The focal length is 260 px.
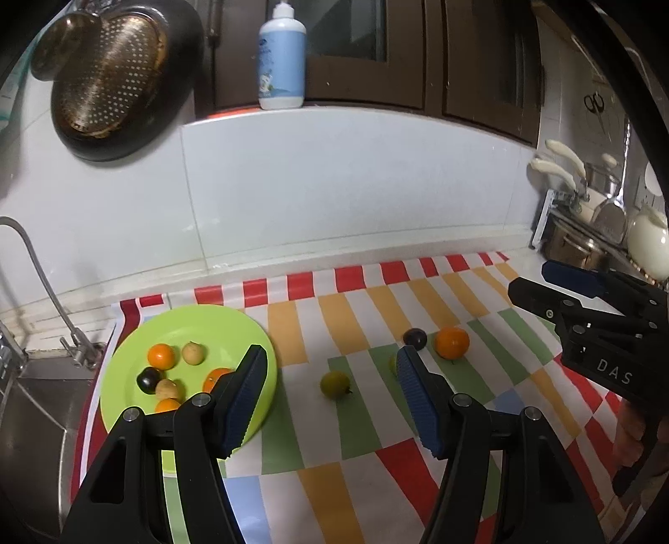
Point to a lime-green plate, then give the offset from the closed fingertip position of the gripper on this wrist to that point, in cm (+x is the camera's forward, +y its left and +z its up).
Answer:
[201, 322], offset (15.9, 16.3, -1.3)

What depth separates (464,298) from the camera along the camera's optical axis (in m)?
0.35

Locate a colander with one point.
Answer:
(109, 80)

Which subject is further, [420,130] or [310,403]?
[420,130]

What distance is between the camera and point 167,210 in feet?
0.88

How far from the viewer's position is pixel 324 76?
0.923ft

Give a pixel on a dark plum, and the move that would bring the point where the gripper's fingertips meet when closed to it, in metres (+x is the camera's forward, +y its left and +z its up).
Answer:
(415, 338), offset (0.136, -0.092, -0.024)

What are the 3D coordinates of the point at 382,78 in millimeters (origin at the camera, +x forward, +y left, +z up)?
(300, -79, 319)

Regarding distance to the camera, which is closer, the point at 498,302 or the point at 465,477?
the point at 465,477

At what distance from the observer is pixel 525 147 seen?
0.36m

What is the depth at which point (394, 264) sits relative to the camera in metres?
0.40

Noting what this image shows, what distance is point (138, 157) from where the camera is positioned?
0.22 meters

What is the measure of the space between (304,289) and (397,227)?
0.571 ft

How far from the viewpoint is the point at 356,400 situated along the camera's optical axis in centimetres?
22.8

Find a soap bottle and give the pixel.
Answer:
(282, 63)

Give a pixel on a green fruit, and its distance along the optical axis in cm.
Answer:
(335, 385), 22.1 cm

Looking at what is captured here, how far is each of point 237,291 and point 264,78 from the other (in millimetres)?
284

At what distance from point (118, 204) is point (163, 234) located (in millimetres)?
82

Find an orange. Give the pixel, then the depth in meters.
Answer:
(452, 343), 0.248 meters

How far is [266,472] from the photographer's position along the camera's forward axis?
166 mm

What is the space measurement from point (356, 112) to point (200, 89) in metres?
0.22

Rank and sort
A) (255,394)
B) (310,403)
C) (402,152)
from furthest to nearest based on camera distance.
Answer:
(402,152), (310,403), (255,394)

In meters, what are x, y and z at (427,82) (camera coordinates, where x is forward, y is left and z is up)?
(0.313, -0.162, 0.341)
